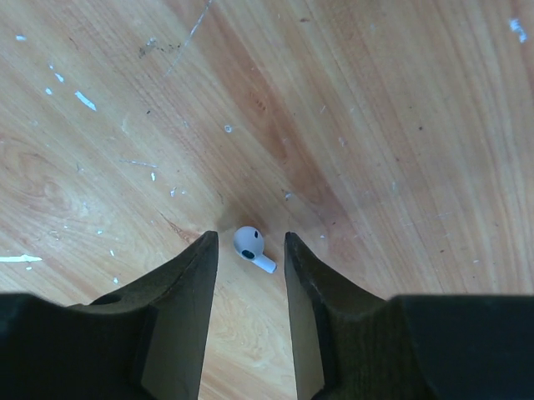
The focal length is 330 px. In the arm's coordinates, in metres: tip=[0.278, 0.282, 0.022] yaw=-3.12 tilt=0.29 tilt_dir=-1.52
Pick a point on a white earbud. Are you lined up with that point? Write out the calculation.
White earbud: at (249, 243)
Where the gripper would land: (250, 238)
Offset right in the image ≈ 0.000 m
Offset up in the image ≈ -0.002 m
Image right, in the arm's axes = (cos(yaw), sin(yaw)) = (cos(-3.12), sin(-3.12)) = (-1.000, -0.022)
Image up, in the arm's axes = (-sin(yaw), cos(yaw)) = (0.022, -1.000)
Move = offset right × image right + offset up × image up = 0.000 × (-1.000, -0.022) + (-0.002) × (0.022, -1.000) = (0.000, 0.002) m
New position = tip + move = (0.278, 0.282) + (0.000, 0.002) = (0.278, 0.284) m
Distance to move = √(0.000² + 0.002²) = 0.002 m
Lined up (within 0.02 m)? 0.002 < 0.02, so yes
